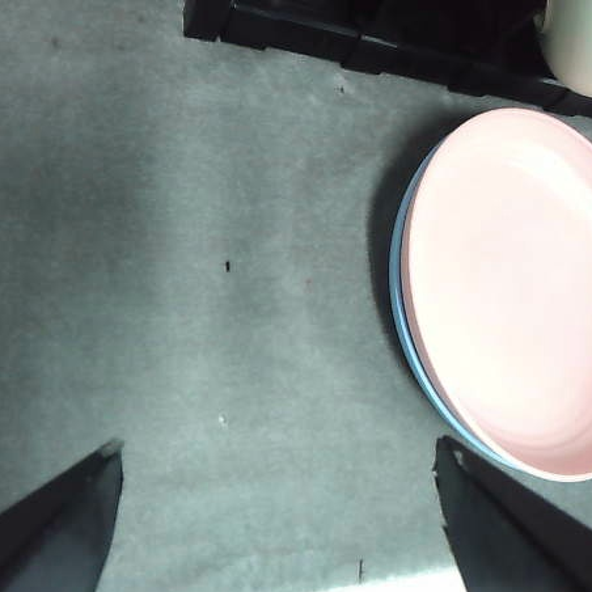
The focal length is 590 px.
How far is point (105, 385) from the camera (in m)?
0.252
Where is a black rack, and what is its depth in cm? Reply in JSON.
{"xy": [473, 46], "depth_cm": 34.1}
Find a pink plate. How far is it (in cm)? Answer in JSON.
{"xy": [535, 294], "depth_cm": 35.2}
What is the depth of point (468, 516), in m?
0.103
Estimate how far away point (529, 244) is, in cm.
35.7
